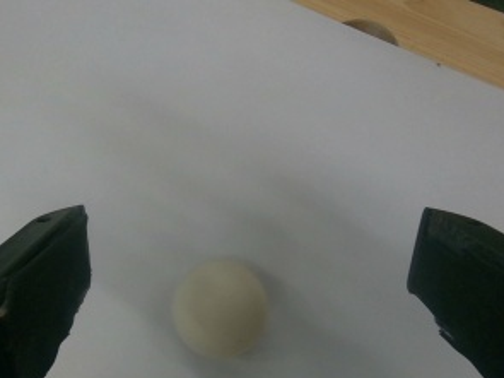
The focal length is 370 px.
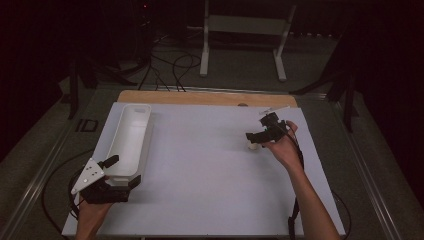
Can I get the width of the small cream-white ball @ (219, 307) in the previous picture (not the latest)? roughly 0.045 metres
